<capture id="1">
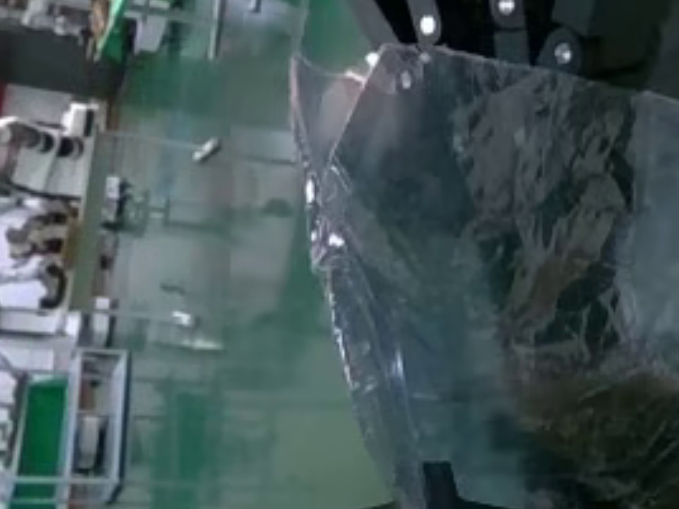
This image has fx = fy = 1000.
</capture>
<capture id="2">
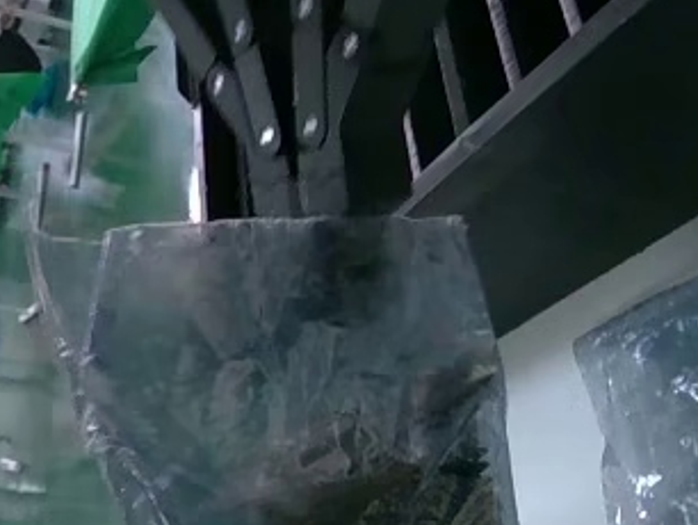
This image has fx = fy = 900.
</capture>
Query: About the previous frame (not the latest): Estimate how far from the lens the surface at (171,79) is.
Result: About 6.57 meters.
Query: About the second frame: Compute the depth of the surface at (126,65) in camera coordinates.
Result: Approximately 1.91 meters.
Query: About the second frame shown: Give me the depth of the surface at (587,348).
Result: Maybe 0.53 meters.
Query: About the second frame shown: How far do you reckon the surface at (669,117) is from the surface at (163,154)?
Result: Just about 3.32 meters.
